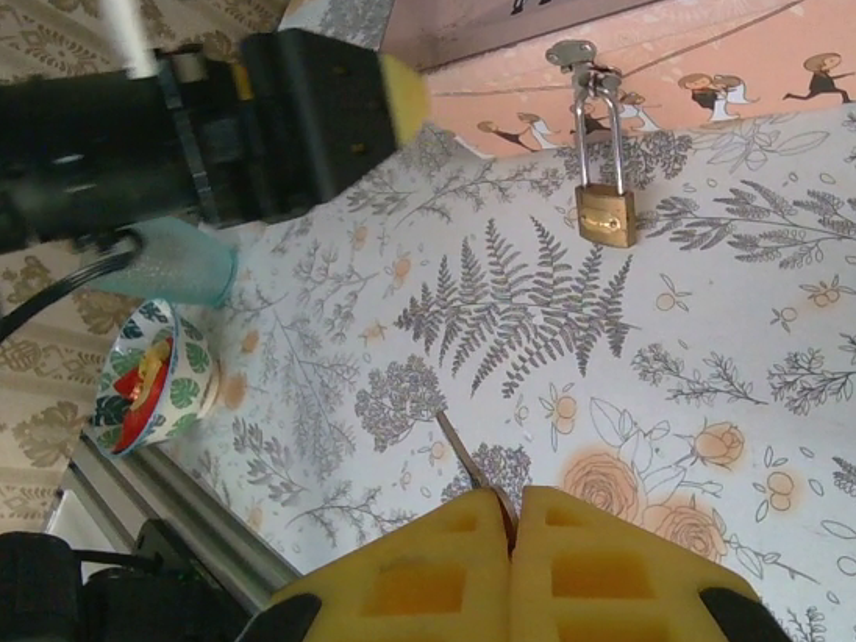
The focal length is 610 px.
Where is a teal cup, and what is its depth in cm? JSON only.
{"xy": [177, 263], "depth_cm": 47.7}
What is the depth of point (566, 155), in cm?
33.4
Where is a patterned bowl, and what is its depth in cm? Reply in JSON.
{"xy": [146, 377], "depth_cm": 46.8}
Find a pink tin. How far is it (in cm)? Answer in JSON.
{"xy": [700, 44], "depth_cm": 22.9}
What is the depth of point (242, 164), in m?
0.215
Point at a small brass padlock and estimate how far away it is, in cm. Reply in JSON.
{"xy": [605, 213], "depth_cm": 27.9}
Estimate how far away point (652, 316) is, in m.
0.273
